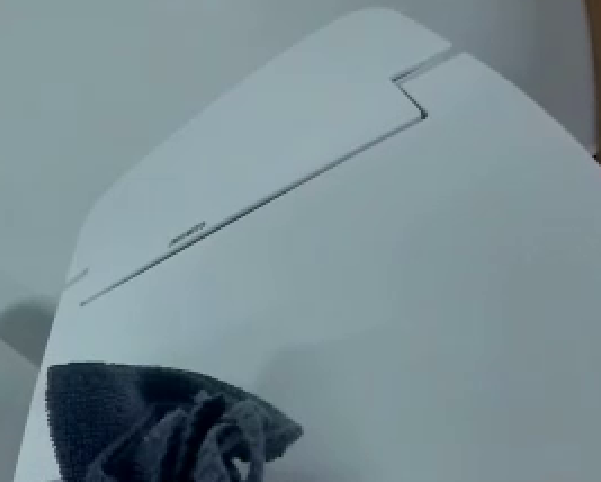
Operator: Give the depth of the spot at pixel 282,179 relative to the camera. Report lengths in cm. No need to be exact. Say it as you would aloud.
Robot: Twenty-two centimetres
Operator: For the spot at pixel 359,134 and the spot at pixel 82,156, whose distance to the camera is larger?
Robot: The spot at pixel 82,156
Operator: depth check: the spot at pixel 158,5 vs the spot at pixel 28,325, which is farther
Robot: The spot at pixel 28,325
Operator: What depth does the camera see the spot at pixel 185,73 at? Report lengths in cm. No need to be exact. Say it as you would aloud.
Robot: Forty-two centimetres
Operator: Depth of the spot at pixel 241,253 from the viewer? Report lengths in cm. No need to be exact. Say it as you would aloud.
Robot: Twenty centimetres
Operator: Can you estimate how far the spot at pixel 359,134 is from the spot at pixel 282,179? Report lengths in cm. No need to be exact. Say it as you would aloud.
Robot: Five centimetres
